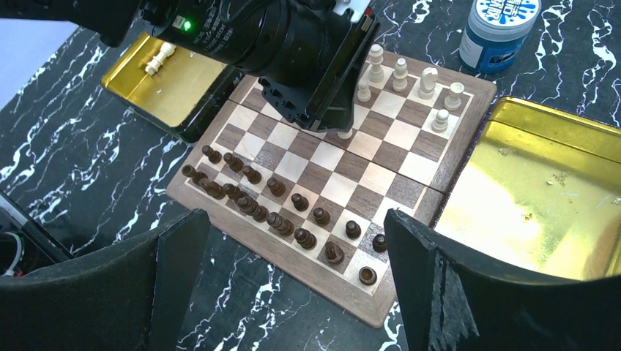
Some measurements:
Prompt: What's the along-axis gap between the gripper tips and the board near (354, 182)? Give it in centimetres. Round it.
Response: 13 centimetres

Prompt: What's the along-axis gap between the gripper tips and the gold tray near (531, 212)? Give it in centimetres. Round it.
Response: 9 centimetres

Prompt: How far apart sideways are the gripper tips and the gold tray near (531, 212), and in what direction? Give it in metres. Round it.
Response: 0.23 metres right

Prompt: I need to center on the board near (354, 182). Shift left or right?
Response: right

